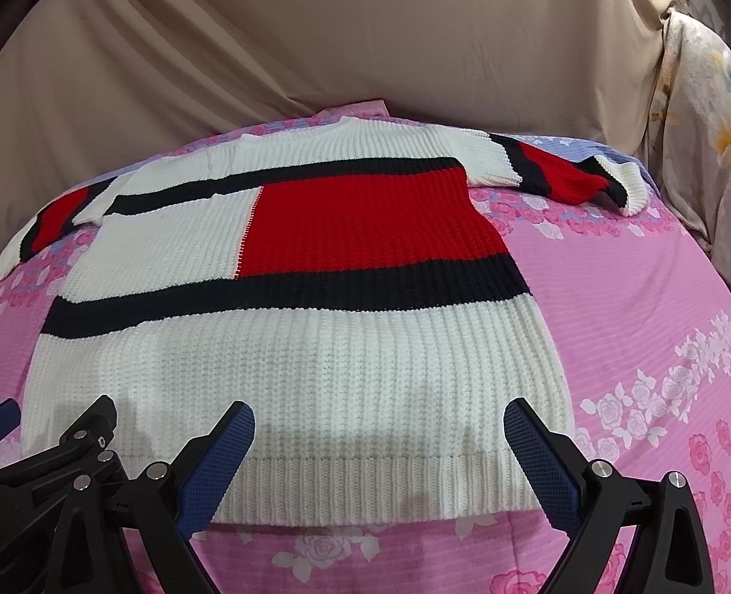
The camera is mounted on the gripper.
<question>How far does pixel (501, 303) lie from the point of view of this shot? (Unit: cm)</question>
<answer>From where the picture was taken, pixel (501, 303) is about 20.7 centimetres away.</answer>
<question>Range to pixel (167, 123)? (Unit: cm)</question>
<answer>In this image, the depth of pixel (167, 123) is roughly 47.3 centimetres.</answer>
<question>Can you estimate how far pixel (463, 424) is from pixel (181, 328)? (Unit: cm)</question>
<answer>The vector from pixel (181, 328) to pixel (463, 424) has a length of 19.2 centimetres.</answer>
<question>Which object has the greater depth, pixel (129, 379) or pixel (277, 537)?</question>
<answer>Of pixel (129, 379) and pixel (277, 537), the more remote from the camera is pixel (129, 379).</answer>
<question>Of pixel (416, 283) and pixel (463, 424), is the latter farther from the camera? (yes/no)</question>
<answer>no</answer>
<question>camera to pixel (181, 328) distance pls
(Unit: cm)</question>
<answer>Pixel (181, 328) sits 19.1 centimetres from the camera.</answer>
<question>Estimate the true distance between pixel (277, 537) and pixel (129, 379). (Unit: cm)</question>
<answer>Pixel (129, 379) lies at a distance from pixel (277, 537) of about 14.3 centimetres.</answer>
